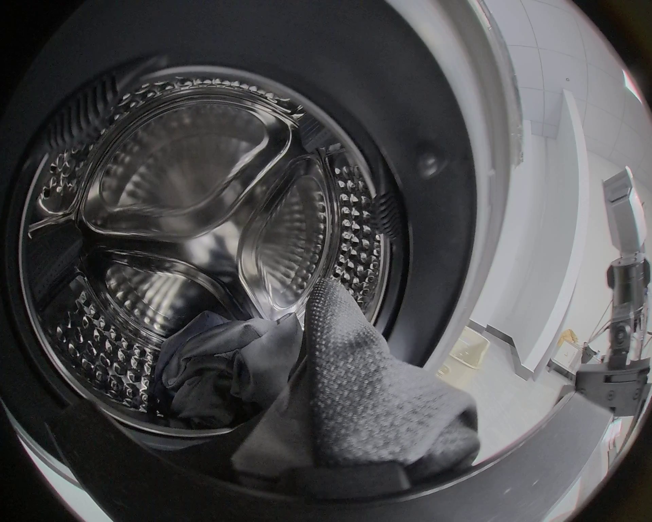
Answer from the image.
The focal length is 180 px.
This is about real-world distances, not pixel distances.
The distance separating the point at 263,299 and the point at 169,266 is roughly 19.2 cm.
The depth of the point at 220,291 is 28.5 cm.
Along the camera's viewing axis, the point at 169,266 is 22.8 cm out.
